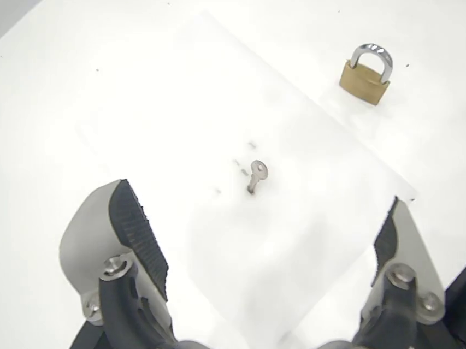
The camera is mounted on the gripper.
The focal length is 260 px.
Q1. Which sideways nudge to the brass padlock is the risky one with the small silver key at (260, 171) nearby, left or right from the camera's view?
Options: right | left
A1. left

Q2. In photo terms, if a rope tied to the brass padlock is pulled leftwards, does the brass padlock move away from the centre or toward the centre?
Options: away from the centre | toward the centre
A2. toward the centre

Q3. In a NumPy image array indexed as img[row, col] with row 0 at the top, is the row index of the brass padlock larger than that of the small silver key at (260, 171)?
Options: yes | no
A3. no

